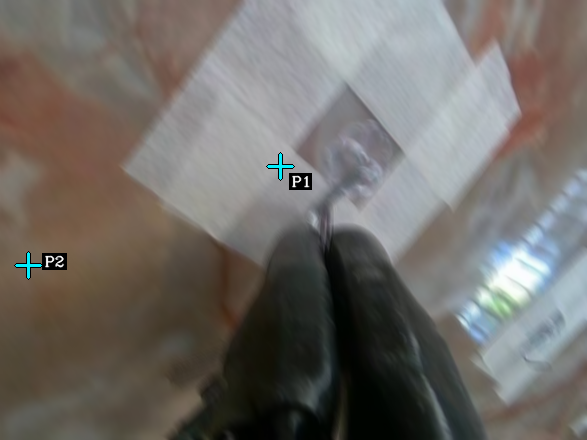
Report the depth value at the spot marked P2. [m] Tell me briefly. Looks like 0.093 m.
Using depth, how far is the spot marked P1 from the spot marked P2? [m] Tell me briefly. Approximately 0.066 m.
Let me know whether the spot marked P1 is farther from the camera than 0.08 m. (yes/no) Yes.
